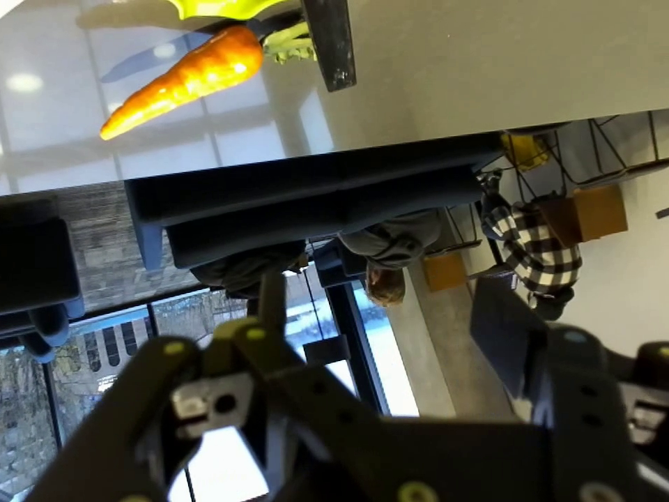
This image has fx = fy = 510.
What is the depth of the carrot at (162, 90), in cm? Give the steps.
True size: about 12.7 cm
Opposite edges: (108, 118), (259, 42)
Size in pixels = sqrt((259 - 108)^2 + (118 - 42)^2) = 169 px
Depth = focal length * true size / size in pixels = 510 * 12.7 / 169 = 38.3 cm
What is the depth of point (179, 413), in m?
0.112
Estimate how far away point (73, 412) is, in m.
5.918
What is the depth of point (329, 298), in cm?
622.2
